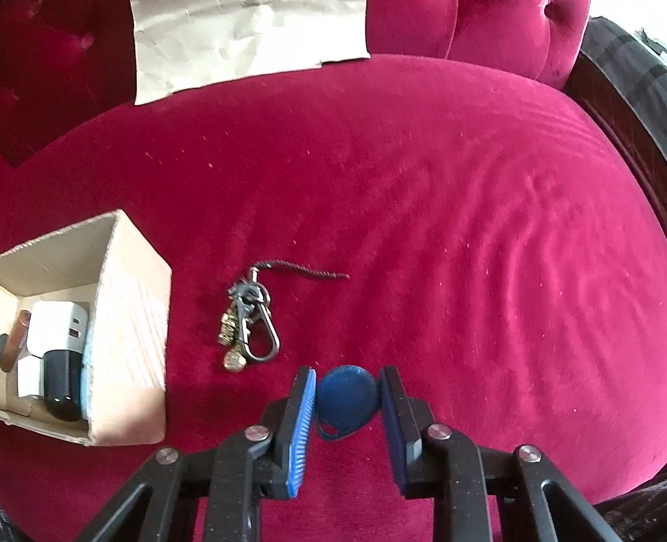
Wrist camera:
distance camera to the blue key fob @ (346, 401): 0.108 metres
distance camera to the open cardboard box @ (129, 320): 0.129 metres
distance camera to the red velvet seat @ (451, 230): 0.202 metres
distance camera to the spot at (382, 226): 0.203 metres
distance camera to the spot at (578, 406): 0.147 metres
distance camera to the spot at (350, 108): 0.261 metres
